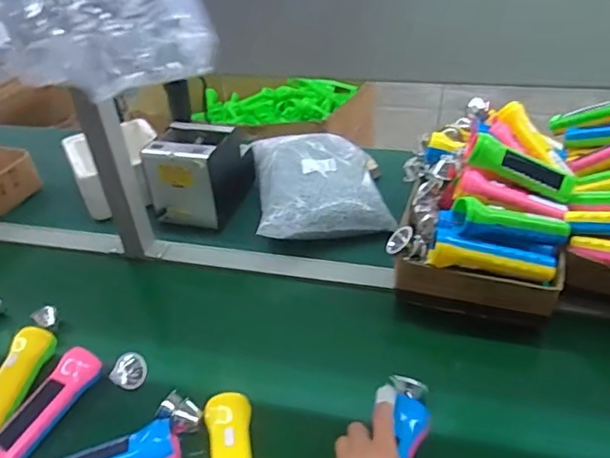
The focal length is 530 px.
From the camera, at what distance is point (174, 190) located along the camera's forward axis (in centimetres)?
90.0

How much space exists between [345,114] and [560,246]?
66.1cm

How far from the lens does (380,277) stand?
82.1cm

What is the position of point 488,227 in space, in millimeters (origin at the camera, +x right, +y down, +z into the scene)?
(238, -2, 682)

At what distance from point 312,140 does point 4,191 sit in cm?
58.7

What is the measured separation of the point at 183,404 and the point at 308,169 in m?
0.451

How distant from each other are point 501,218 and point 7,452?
2.126 feet

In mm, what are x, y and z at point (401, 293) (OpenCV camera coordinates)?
(138, 92, 753)

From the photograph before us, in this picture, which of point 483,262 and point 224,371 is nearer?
point 483,262

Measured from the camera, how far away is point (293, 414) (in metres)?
0.965

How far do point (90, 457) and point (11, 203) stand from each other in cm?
63.4

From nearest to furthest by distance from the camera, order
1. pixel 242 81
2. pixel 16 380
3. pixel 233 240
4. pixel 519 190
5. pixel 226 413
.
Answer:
pixel 226 413 → pixel 16 380 → pixel 519 190 → pixel 233 240 → pixel 242 81

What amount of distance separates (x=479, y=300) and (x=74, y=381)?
0.535m

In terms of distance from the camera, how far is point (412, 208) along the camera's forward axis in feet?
2.661

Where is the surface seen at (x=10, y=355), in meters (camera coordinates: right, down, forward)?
(-0.379, 0.162, 0.678)

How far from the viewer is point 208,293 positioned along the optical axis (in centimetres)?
95.3

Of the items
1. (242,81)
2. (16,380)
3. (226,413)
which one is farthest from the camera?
(242,81)

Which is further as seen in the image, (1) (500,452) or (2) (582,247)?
(1) (500,452)

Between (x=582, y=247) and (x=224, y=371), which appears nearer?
(x=582, y=247)

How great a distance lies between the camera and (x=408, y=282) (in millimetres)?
736

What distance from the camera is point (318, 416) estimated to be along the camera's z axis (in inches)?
37.48

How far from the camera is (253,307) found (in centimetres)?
95.2

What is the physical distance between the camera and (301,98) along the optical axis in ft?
5.173
